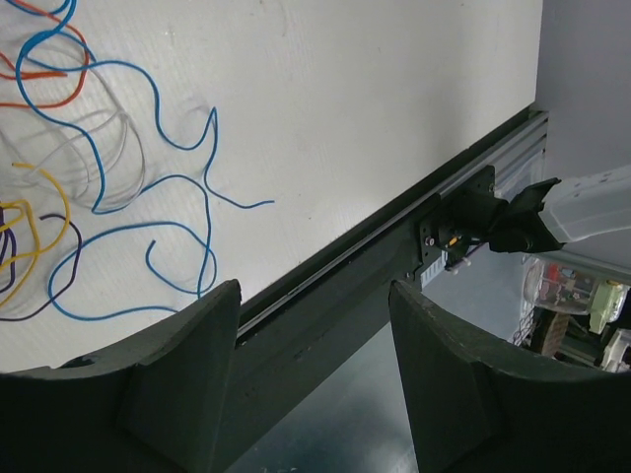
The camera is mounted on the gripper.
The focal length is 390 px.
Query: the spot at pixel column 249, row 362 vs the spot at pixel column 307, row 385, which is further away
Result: the spot at pixel column 307, row 385
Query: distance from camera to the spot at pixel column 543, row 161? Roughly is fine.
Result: 75 cm
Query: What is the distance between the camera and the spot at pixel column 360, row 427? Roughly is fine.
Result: 57 cm
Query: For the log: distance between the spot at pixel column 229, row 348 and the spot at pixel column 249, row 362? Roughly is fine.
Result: 28 cm
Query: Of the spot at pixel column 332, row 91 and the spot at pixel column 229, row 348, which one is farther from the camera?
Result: the spot at pixel column 332, row 91
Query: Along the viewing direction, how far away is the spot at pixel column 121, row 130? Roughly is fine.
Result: 25 cm
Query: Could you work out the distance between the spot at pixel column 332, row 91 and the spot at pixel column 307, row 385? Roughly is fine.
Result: 33 cm
